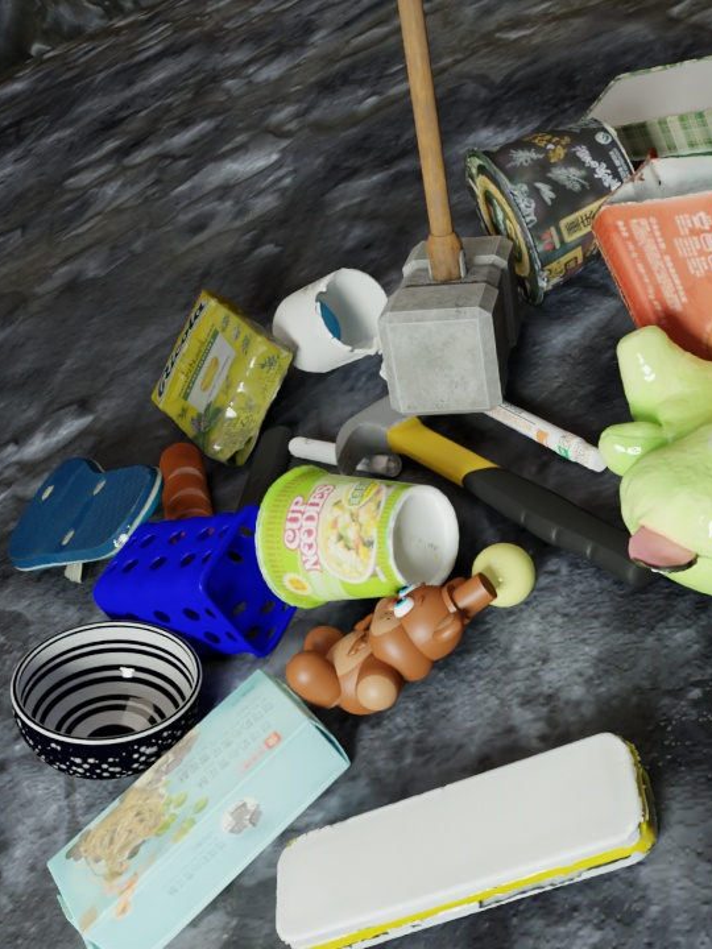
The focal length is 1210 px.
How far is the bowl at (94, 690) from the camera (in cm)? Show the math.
Opposite edges: (10, 697), (201, 697)
Real span: about 12.8 cm
Span in the image = 201 - 10 = 191 px
Depth = focal length * real span / span in the image = 1210 * 12.8 / 191 = 81.1 cm
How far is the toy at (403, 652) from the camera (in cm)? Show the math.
Opposite edges: (287, 684), (495, 592)
Real span: about 13.8 cm
Span in the image = sqrt((495 - 287)^2 + (684 - 592)^2) = 227 px
Depth = focal length * real span / span in the image = 1210 * 13.8 / 227 = 73.6 cm
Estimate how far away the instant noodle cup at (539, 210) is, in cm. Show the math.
Opposite edges: (468, 149), (555, 287)
Real span: about 13.6 cm
Span in the image = sqrt((555 - 468)^2 + (287 - 149)^2) = 163 px
Depth = focal length * real span / span in the image = 1210 * 13.6 / 163 = 101.0 cm
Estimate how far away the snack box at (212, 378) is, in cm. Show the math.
Opposite edges: (249, 318), (192, 441)
Real span: about 12.4 cm
Span in the image = sqrt((249 - 192)^2 + (441 - 318)^2) = 136 px
Depth = focal length * real span / span in the image = 1210 * 12.4 / 136 = 110.3 cm
